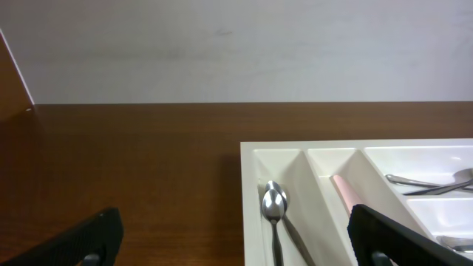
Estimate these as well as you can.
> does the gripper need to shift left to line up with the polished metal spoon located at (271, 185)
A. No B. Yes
A
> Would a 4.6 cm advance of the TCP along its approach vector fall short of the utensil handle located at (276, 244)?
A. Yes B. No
A
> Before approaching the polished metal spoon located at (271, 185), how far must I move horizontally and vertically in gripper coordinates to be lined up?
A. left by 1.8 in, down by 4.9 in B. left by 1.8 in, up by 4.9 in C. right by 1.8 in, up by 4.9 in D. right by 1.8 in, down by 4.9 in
D
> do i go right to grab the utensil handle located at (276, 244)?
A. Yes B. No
A
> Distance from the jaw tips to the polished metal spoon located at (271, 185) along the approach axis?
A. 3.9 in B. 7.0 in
B
